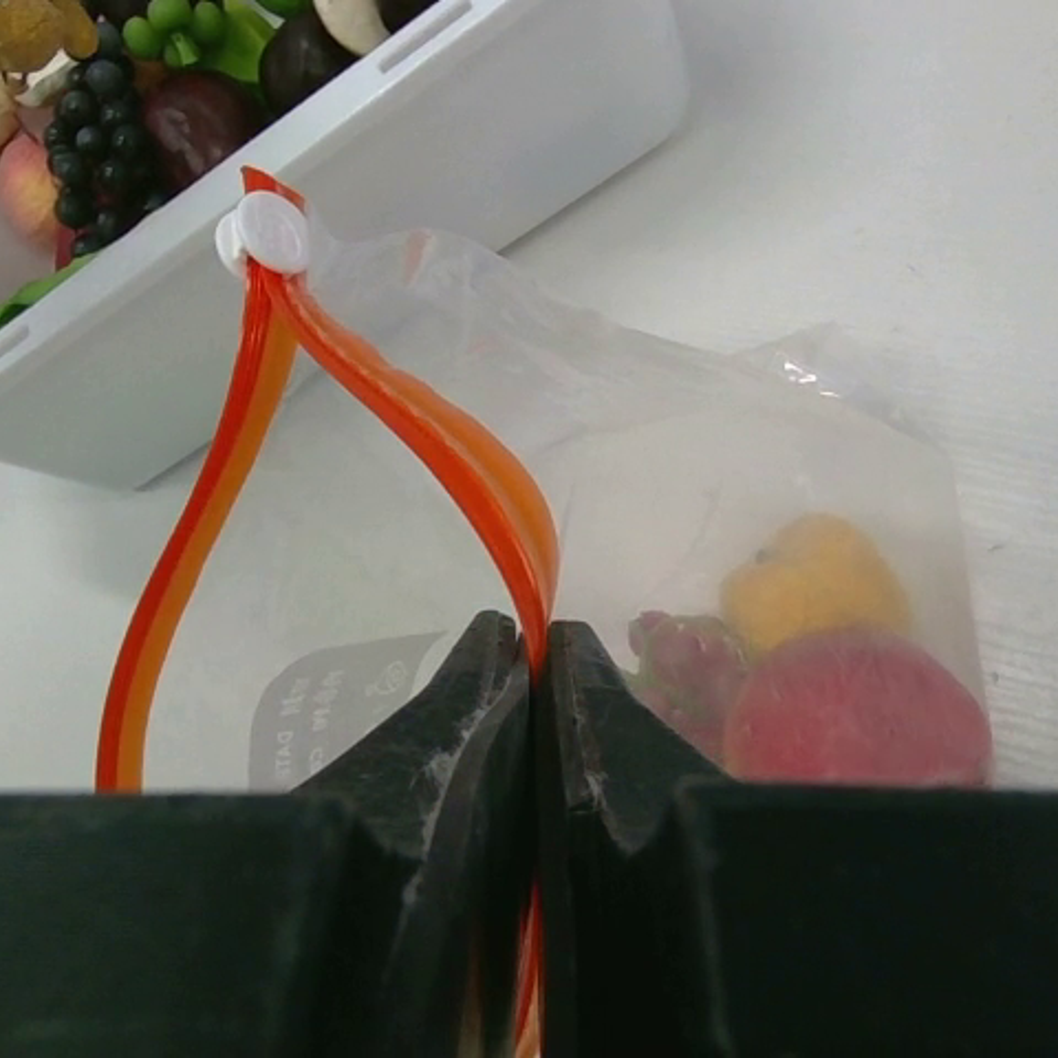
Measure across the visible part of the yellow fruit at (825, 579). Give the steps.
Actual size ≈ 6.3 cm
Endpoints: (719, 595), (891, 570)
Apparent size = sqrt((891 - 719)^2 + (595 - 570)^2) = 174 px
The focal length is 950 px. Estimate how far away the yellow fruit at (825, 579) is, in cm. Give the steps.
Distance from the camera = focal length * actual size / apparent size = 950 * 6.3 / 174 = 34.4 cm
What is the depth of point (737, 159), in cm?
43.1
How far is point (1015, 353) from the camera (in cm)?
35.7
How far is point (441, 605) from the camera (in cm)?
43.1
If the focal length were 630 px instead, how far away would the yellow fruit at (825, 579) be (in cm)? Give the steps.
Distance from the camera = focal length * actual size / apparent size = 630 * 6.3 / 174 = 22.8 cm
